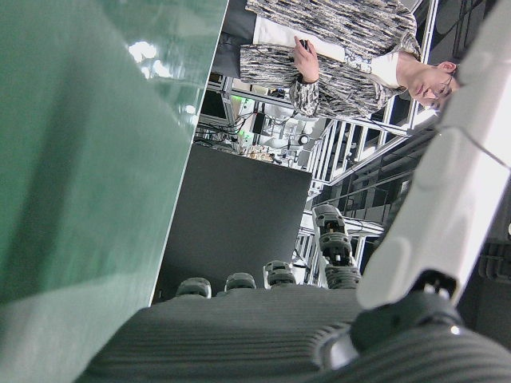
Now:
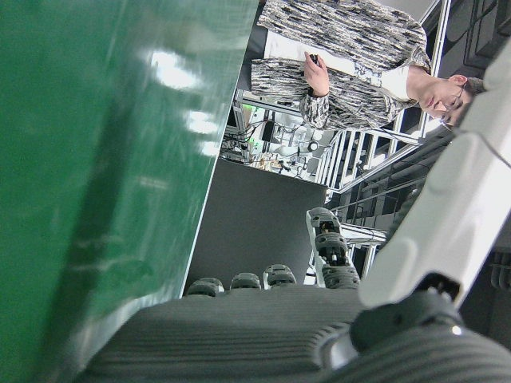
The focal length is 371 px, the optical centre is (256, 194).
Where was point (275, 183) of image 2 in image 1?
[262, 171]
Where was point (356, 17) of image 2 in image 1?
[345, 2]
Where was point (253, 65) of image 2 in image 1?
[242, 51]
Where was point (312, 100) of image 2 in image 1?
[302, 86]
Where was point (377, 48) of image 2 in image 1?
[366, 33]
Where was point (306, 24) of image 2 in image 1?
[296, 9]
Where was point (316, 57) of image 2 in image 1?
[306, 42]
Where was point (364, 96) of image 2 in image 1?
[354, 83]
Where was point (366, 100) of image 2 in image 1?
[356, 87]
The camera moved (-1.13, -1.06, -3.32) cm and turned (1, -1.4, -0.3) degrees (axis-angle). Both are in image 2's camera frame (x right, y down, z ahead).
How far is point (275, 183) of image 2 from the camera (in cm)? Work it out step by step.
In image 1: (262, 171)
Lens distortion: small
With the camera's turn undone = (262, 171) rotated by (-1, 1.4, 0.3) degrees = (271, 178)
Parallax in y = 178 − 183 = -5 px, too small to triangulate
Depth by eye ≈ 57.0 cm
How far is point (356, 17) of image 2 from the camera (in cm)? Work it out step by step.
In image 1: (345, 2)
Lens distortion: small
With the camera's turn undone = (345, 2) rotated by (-1, 1.4, 0.3) degrees = (355, 9)
Parallax in y = 9 − 17 = -8 px, too small to triangulate
Depth by eye ≈ 136.1 cm
